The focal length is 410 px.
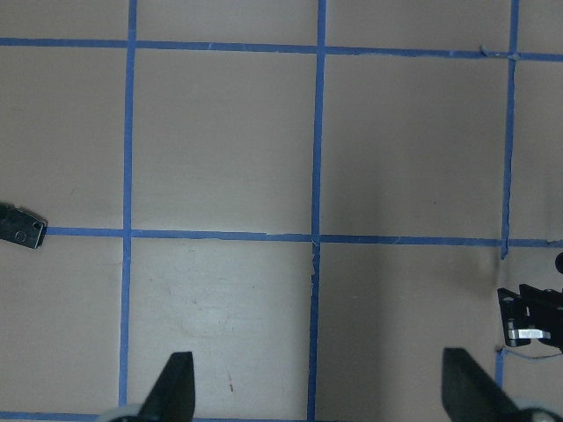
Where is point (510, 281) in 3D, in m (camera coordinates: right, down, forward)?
(0.292, 0.089, 0.525)

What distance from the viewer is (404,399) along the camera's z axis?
0.525 m

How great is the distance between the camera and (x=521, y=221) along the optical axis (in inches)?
20.61

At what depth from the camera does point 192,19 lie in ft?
1.688

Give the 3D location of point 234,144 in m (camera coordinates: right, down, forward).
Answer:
(-0.063, -0.087, 0.518)

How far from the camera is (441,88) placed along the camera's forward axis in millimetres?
520

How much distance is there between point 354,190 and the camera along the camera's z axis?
521mm

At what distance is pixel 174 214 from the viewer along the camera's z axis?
519mm

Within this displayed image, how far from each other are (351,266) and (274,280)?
0.330 ft

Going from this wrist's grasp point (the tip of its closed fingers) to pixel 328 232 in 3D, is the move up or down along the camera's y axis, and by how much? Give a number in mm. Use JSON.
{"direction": "up", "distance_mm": 32}

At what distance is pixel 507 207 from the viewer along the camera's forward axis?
20.61 inches

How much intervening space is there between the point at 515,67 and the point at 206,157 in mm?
411

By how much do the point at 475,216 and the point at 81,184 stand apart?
0.504 meters

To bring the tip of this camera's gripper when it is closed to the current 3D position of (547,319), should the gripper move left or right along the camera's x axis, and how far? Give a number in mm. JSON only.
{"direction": "right", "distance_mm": 248}

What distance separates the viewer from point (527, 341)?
41.9 cm

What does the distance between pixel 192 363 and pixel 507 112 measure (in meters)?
0.525

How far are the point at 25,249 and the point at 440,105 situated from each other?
559mm

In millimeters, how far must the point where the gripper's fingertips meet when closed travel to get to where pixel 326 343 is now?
382

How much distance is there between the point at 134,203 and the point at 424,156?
37.4 centimetres

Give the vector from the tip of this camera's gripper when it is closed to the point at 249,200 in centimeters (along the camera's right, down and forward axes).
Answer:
(-5.6, -7.2, 35.9)

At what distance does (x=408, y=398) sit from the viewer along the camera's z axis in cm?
52.5

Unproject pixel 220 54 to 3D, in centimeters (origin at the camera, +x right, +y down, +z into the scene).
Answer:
(-8.0, -20.1, 51.6)
